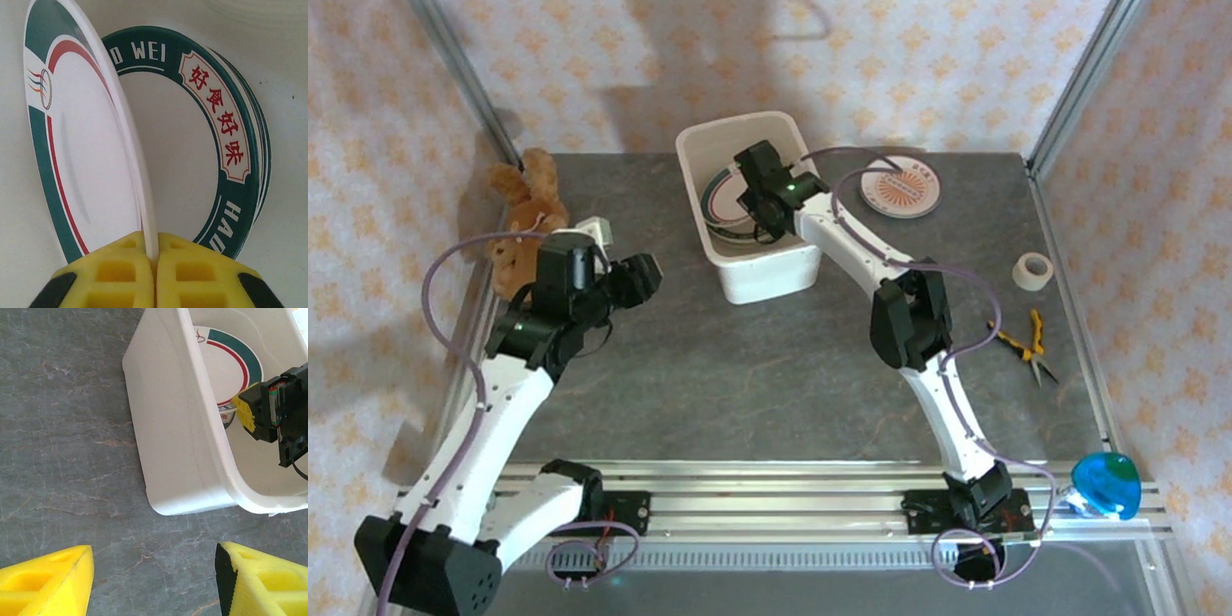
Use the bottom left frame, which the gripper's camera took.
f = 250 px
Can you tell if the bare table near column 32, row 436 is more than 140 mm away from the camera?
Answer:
Yep.
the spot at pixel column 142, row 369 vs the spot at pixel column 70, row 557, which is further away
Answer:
spot at pixel column 142, row 369
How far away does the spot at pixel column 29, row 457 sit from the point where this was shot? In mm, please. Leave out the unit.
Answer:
302
